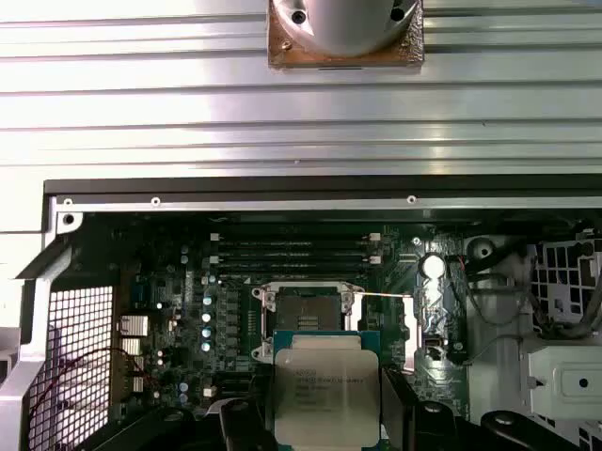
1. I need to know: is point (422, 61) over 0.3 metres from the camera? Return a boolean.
true
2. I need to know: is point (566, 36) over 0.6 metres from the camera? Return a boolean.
false
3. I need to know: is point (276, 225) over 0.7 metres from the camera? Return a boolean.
false
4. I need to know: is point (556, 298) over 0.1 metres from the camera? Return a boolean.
true
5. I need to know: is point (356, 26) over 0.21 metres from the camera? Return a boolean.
true
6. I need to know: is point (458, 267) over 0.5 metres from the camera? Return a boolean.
false
